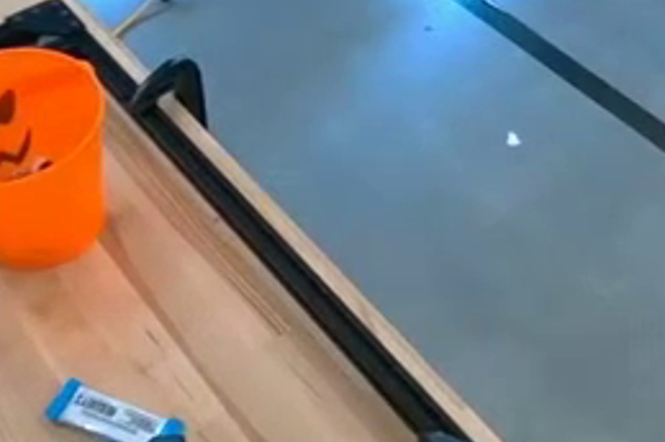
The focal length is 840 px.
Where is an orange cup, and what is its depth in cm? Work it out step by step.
Pixel: (3, 119)
Endpoints: (3, 50), (3, 263)
Size in the image = 263 - 50 = 213 px
Real size: about 16.8 cm
Depth = focal length * real size / size in the image = 840 * 16.8 / 213 = 66.3 cm
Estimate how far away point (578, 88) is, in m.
2.02
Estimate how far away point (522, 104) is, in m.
2.00
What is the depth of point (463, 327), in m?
1.66
